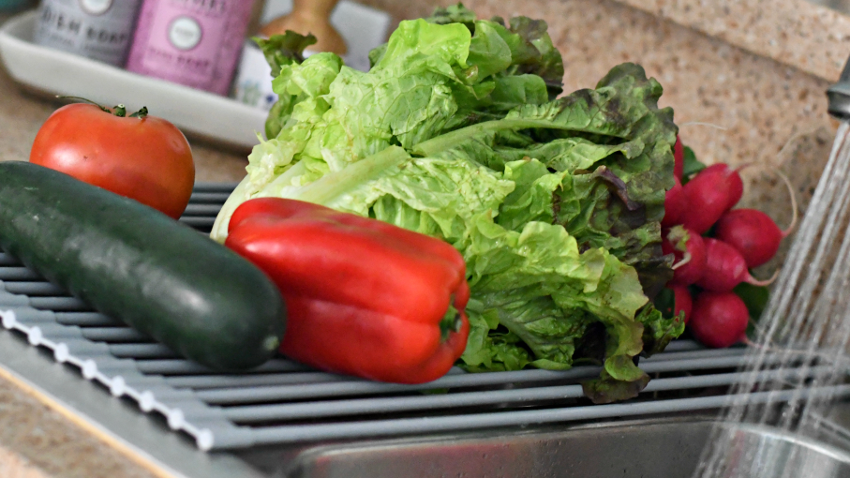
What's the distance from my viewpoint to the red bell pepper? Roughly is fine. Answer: 740 millimetres
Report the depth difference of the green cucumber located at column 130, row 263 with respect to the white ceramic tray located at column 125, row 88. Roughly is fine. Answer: -375 millimetres
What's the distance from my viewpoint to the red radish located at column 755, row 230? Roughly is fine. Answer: 969 millimetres
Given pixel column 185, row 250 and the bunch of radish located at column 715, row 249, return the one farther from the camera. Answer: the bunch of radish located at column 715, row 249
